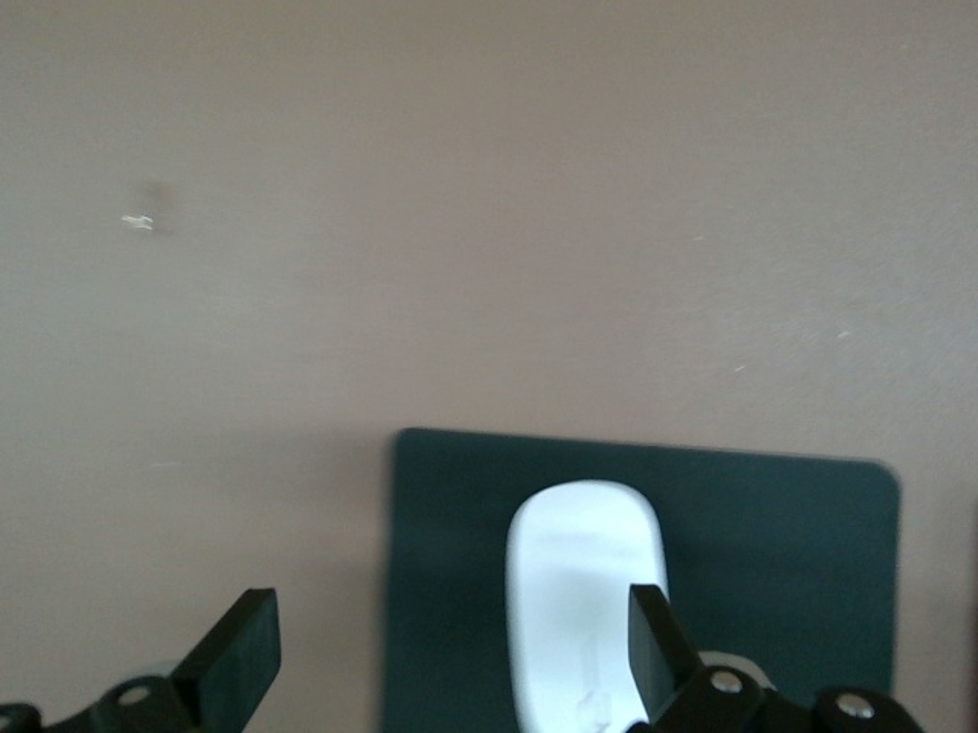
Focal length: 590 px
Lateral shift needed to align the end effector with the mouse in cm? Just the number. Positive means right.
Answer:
4.7
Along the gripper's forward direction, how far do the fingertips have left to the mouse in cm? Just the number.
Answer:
7.2
